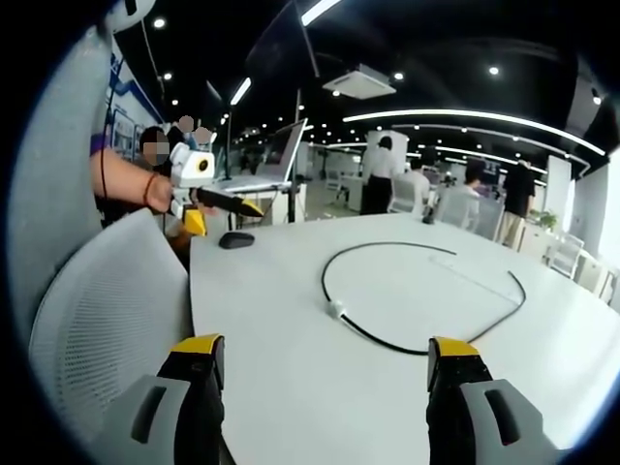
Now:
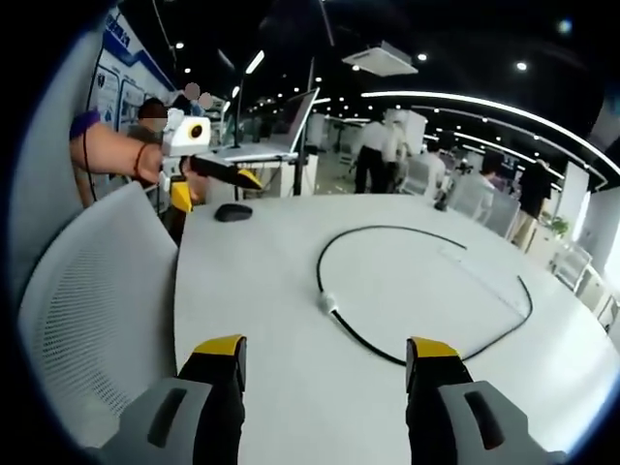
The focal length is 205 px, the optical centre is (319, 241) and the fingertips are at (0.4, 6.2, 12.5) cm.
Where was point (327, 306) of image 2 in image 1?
[336, 312]
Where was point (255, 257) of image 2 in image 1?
[263, 276]
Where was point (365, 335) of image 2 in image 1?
[375, 333]
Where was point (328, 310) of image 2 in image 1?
[338, 315]
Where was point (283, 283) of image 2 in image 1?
[290, 296]
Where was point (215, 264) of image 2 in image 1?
[227, 285]
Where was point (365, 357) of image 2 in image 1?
[376, 352]
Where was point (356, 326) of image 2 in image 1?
[364, 327]
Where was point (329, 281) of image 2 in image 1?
[334, 291]
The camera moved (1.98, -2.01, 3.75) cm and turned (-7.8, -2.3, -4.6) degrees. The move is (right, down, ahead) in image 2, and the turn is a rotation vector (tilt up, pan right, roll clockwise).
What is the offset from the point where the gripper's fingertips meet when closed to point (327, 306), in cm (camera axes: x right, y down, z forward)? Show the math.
Same point in image 1: (336, 312)
Lens distortion: small
With the camera's turn undone = (336, 312) rotated by (7.8, 2.3, 4.6) degrees = (339, 284)
Parallax in y = 284 - 306 = -22 px
Pixels from centre = 284 - 241 = 43 px
Depth = (focal length * move down - pixels from centre * move ahead) / parallax = (205 * (-2.01) - 43 * 3.75) / (-22) = (-412.05 - 161.25) / (-22) = -573.3 / (-22) = 26.1 cm
Right of the camera ≈ 1.0 cm
Down from the camera ≈ 8.6 cm
From the fingertips = (right, down, depth) - fingertips = (1.0, 8.6, 26.1) - (0.4, 6.2, 12.5) = (0.6, 2.4, 13.6) cm
If I closed now, would that point be between the fingertips? no
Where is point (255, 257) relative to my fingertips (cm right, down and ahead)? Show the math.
Same point in image 1: (263, 276)
Lens distortion: small
With the camera's turn undone = (263, 276) rotated by (7.8, 2.3, 4.6) degrees = (271, 243)
Parallax in x = 271 - 255 = 16 px
Pixels from centre = 271 - 319 = -48 px
Depth = (focal length * move right - pixels from centre * move ahead) / parallax = (205 * 1.98 - (-48) * 3.75) / 16 = (405.9 - (-180)) / 16 = 585.9 / 16 = 36.6 cm
Right of the camera ≈ -12.0 cm
Down from the camera ≈ 3.0 cm
From the fingertips = (right, down, depth) - fingertips = (-12.0, 3.0, 36.6) - (0.4, 6.2, 12.5) = (-12.4, -3.2, 24.1) cm
If I closed now, would that point be between the fingertips? no
